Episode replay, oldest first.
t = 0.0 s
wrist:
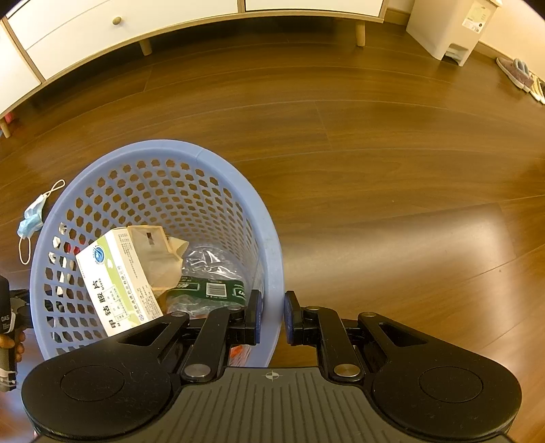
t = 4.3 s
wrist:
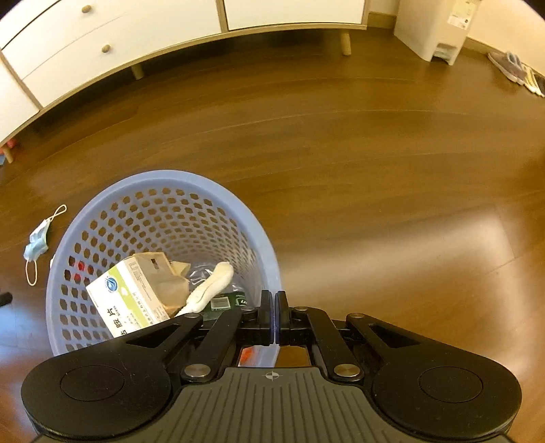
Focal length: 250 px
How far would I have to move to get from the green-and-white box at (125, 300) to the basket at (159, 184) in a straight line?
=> 10.1 centimeters.
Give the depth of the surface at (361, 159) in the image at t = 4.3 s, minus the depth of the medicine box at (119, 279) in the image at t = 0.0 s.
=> 25.9 centimeters.
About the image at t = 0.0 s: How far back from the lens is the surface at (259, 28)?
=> 60.3 centimeters.
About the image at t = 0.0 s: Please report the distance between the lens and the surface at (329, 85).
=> 50.7 centimeters.
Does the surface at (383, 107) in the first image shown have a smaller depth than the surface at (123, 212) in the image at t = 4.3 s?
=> Nope.
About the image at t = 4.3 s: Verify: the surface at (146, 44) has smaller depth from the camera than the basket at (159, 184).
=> Nope.
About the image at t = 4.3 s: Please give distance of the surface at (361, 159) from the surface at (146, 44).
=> 59.4 centimeters.
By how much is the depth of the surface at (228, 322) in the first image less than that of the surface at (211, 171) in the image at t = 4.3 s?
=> 37.8 centimeters.
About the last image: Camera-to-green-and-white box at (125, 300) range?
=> 18.6 centimeters.
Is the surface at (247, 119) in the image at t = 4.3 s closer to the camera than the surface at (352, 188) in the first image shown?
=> Nope.
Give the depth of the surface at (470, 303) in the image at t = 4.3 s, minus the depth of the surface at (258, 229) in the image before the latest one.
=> 20.5 centimeters.
